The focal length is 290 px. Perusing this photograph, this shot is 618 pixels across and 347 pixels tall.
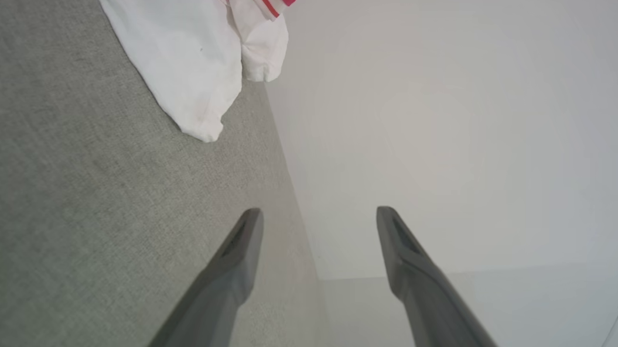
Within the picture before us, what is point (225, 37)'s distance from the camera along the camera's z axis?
8.91 inches

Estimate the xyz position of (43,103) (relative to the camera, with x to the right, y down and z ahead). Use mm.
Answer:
(-110, -29, 119)

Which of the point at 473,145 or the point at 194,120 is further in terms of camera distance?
the point at 473,145

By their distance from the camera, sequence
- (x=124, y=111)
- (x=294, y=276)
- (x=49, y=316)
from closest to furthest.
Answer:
(x=49, y=316) → (x=124, y=111) → (x=294, y=276)

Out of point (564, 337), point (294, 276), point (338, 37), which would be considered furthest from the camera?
point (564, 337)

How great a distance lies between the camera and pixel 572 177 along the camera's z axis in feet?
2.001

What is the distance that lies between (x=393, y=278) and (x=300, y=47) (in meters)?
0.535

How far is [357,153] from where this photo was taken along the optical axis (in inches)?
25.70

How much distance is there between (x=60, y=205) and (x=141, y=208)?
0.040 metres

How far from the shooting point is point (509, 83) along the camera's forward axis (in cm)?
53.0

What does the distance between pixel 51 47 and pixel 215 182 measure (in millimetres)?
125

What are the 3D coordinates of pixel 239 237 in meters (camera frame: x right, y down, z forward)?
(-0.021, 0.019, 0.088)

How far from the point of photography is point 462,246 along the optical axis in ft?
2.510

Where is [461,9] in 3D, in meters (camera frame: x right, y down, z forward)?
(0.263, -0.286, 0.473)

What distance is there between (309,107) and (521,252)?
2.269ft

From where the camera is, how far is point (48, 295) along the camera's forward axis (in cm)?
11.6

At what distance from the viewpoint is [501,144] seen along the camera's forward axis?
0.597 meters

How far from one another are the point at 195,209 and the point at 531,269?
37.20 inches

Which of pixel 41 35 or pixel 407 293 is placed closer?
pixel 407 293

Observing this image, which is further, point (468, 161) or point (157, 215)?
point (468, 161)

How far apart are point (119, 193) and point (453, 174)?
2.180 ft

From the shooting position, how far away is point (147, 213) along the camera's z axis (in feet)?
0.536

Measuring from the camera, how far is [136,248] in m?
0.154
